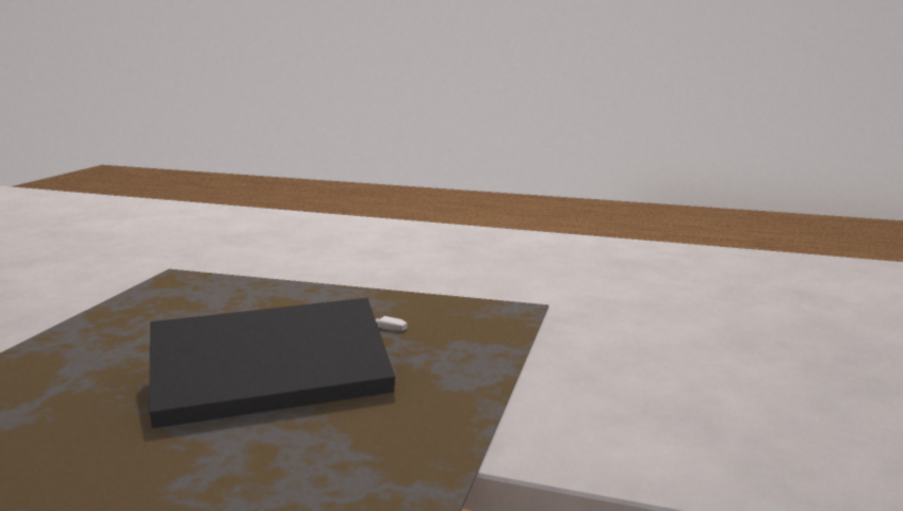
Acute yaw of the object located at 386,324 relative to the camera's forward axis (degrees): 63
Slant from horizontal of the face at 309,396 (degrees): 72
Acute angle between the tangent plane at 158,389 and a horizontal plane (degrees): 18
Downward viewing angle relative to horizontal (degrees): 17
